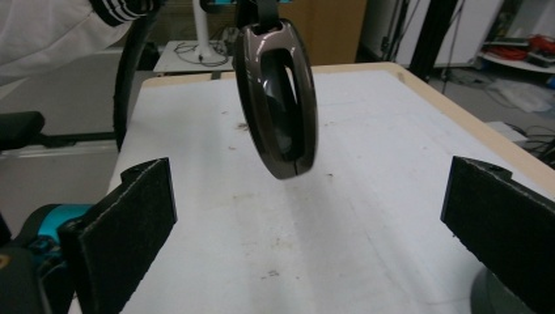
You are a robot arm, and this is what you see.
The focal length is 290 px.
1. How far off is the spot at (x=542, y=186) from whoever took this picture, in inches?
about 13.8 inches
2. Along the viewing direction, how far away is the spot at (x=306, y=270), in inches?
about 9.9 inches
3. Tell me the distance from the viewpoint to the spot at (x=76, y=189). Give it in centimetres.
about 122.3 centimetres
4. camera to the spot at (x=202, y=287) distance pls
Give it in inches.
about 9.3 inches
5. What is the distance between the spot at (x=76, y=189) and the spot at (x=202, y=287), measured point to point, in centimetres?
about 127.3 centimetres
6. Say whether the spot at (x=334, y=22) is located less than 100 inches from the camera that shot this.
yes
